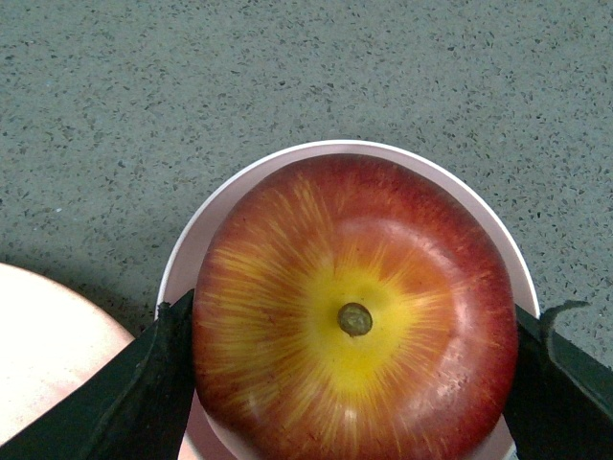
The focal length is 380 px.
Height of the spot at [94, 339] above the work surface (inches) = 0.9
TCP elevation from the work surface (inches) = 2.3
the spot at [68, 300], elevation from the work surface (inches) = 1.1
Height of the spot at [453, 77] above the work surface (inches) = 0.0
